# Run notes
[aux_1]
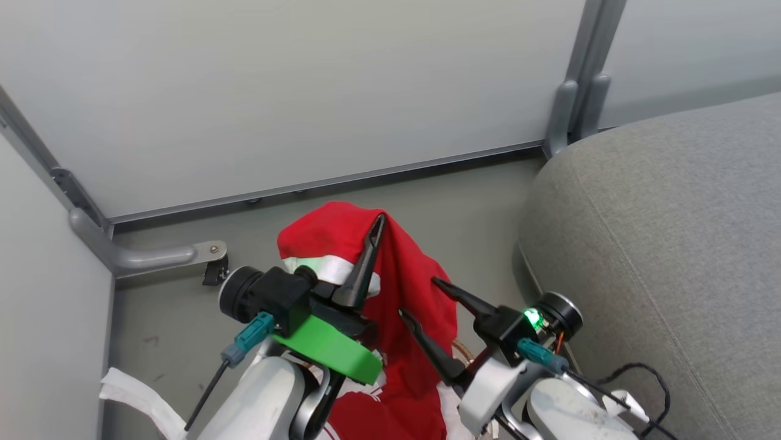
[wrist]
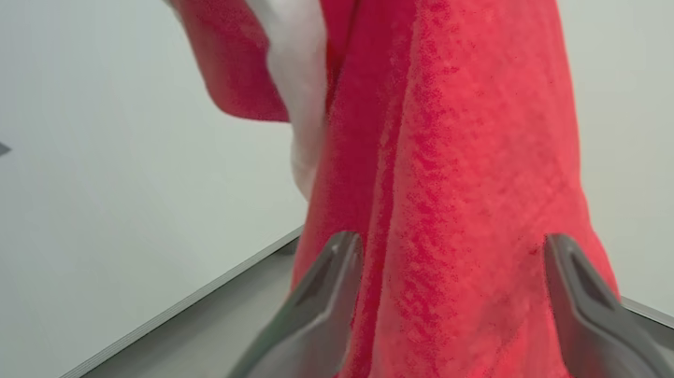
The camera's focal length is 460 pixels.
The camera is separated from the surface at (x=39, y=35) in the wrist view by 47.0 cm.
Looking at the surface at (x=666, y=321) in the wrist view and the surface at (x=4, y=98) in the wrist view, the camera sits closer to the surface at (x=4, y=98) in the wrist view.
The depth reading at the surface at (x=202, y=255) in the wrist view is 68.7 cm.
